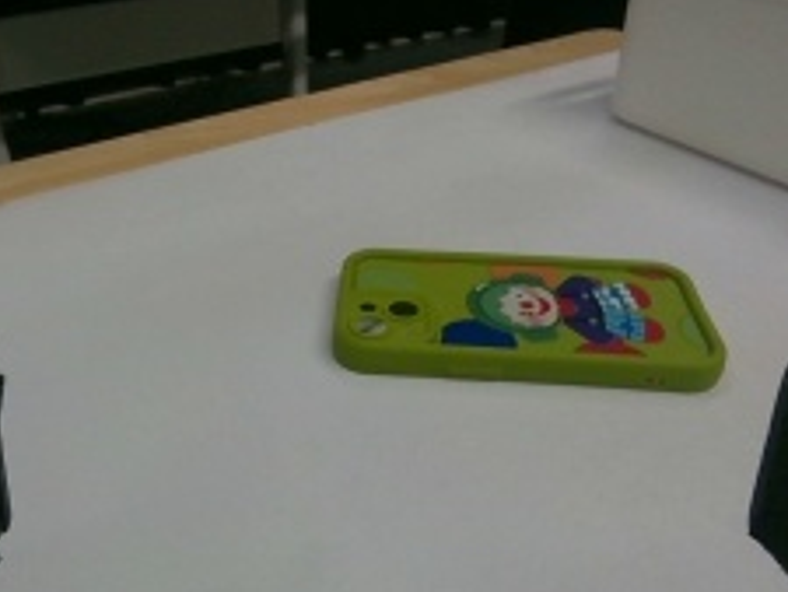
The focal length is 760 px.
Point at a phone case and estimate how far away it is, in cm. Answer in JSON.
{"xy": [446, 313], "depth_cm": 31.0}
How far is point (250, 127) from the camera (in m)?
0.534
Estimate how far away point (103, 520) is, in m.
0.240
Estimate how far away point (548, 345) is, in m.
0.292
